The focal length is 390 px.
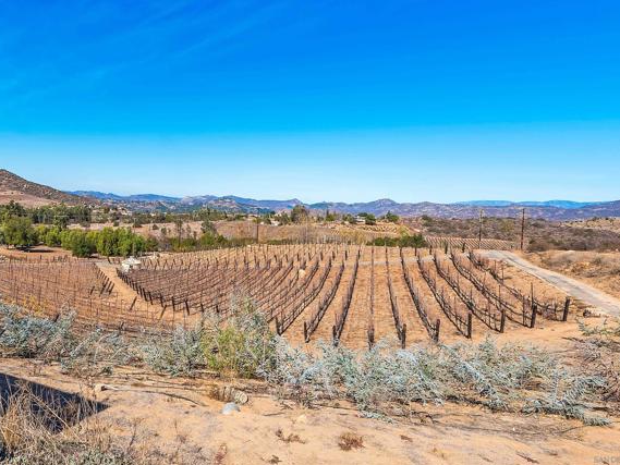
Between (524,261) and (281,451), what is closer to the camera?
(281,451)

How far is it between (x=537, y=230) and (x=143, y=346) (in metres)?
73.8

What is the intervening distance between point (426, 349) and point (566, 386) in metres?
2.63

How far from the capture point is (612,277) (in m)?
24.1

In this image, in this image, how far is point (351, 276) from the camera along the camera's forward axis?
32.5 m

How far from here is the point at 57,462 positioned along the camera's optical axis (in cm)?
360

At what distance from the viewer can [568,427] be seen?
6.39m

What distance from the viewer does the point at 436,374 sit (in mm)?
7659

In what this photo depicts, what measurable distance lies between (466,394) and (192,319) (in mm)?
17243

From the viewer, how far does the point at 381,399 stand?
22.5 feet

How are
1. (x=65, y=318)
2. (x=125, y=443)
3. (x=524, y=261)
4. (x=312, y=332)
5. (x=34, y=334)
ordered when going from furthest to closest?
(x=524, y=261)
(x=312, y=332)
(x=65, y=318)
(x=34, y=334)
(x=125, y=443)

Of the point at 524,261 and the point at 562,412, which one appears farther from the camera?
the point at 524,261

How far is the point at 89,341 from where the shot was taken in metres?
8.15

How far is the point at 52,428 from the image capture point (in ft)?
14.7

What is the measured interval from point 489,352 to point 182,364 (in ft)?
22.0

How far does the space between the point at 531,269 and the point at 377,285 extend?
12071 mm

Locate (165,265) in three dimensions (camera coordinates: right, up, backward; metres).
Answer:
(-17.12, -3.89, -45.82)

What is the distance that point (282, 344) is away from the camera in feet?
27.5

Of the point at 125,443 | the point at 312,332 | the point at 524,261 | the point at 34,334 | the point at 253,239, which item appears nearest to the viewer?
the point at 125,443

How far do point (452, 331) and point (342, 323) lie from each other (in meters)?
5.16

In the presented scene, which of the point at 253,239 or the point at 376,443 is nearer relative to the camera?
the point at 376,443

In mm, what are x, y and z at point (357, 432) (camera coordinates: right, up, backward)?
(669, -2804, -5449)

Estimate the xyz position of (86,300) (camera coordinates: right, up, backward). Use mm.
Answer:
(-14774, -4484, -25578)
